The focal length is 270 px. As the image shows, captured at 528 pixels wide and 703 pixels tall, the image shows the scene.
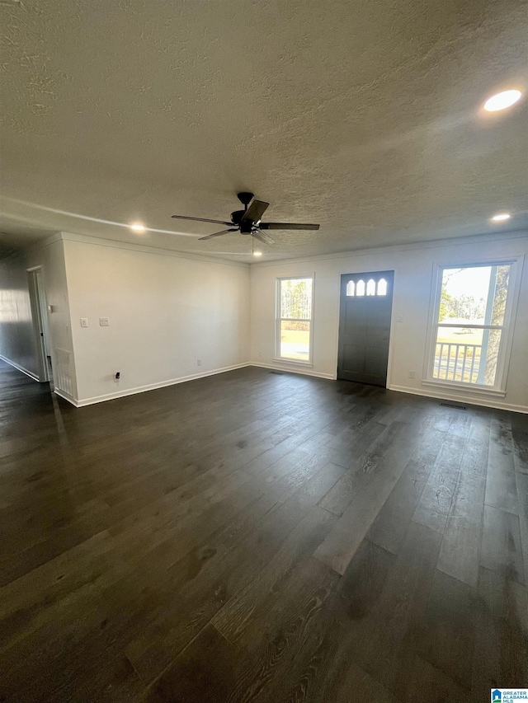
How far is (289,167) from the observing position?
6.73 feet

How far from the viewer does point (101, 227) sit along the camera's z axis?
353 cm

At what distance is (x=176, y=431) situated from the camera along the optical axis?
10.7ft

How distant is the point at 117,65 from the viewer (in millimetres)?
1192

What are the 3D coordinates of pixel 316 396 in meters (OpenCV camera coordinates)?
(0.86, 0.75, 4.52)

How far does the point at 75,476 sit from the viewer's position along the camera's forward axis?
7.80ft

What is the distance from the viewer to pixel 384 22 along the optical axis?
1014 millimetres

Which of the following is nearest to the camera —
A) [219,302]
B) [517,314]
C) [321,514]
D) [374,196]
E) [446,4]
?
[446,4]

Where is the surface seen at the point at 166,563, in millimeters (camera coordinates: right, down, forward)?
(-565, 1226, 1590)

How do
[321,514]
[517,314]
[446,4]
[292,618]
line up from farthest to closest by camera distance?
[517,314]
[321,514]
[292,618]
[446,4]

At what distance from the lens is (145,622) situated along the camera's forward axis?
1289 millimetres

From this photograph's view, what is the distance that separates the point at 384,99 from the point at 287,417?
125 inches

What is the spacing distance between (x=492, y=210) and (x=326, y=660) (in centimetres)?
400

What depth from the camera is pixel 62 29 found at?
40.5 inches

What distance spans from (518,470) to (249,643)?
8.94ft

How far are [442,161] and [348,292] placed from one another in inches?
131

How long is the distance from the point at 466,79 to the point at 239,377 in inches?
199

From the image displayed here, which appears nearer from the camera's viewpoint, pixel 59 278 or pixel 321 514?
pixel 321 514

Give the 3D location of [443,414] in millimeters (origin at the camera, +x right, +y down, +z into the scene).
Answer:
(2475, 876, 3791)

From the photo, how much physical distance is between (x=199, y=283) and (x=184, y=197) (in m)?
2.95

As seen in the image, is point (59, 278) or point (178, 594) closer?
point (178, 594)

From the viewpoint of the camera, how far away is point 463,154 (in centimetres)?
190

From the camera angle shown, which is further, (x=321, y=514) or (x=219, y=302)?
(x=219, y=302)
